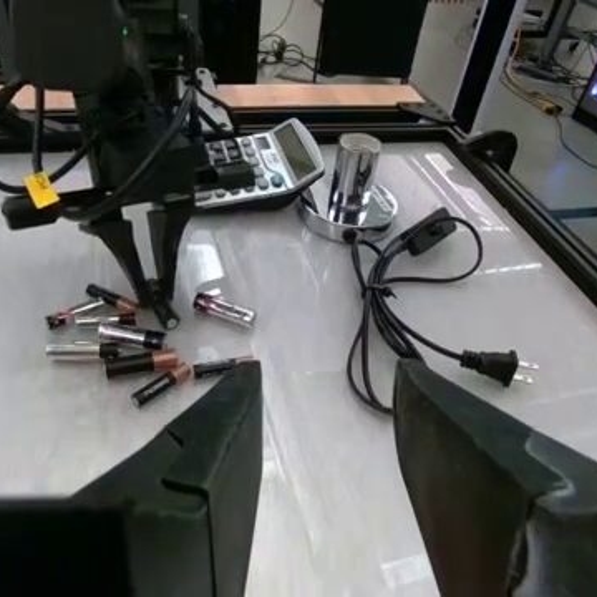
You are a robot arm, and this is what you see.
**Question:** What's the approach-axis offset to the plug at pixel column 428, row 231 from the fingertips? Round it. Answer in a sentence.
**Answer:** For the fingertips to be even with the plug at pixel column 428, row 231, the arm must advance 39 centimeters.

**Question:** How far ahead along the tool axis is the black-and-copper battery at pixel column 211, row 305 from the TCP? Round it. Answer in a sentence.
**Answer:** The gripper's remaining advance to be level with the black-and-copper battery at pixel column 211, row 305 is 29 centimeters.

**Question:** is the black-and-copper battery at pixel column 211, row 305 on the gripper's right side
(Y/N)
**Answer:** N

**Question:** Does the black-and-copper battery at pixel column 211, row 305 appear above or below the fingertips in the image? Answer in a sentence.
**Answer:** The black-and-copper battery at pixel column 211, row 305 appears above the fingertips in the image.

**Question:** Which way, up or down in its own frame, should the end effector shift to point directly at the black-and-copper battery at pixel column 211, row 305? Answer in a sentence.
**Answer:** To aim directly at the black-and-copper battery at pixel column 211, row 305, the end effector must shift, in its own frame, down.

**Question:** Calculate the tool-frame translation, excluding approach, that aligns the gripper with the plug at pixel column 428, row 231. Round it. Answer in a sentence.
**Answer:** To center the plug at pixel column 428, row 231 on the tool axis, the gripper moves 12 centimeters right and 6 centimeters down.

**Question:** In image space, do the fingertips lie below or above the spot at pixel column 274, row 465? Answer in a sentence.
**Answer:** In the image, the fingertips are above the spot at pixel column 274, row 465.

